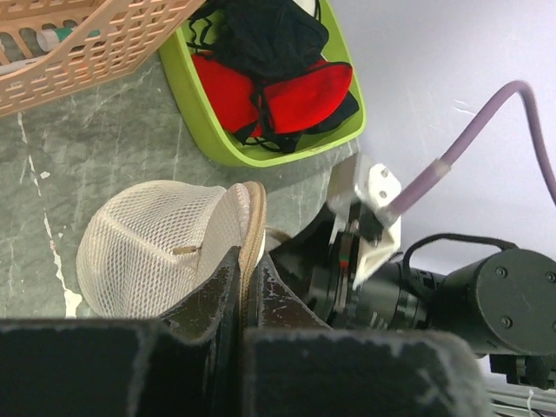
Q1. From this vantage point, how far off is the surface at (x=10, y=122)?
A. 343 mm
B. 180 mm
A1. A.

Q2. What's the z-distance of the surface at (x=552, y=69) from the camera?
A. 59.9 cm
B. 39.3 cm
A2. A.

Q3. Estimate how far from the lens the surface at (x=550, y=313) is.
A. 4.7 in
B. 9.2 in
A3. B.

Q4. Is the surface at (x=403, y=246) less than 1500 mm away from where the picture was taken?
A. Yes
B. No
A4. A.

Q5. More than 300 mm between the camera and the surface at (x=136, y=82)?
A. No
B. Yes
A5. B.

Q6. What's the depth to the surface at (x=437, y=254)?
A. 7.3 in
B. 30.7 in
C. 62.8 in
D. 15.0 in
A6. B.

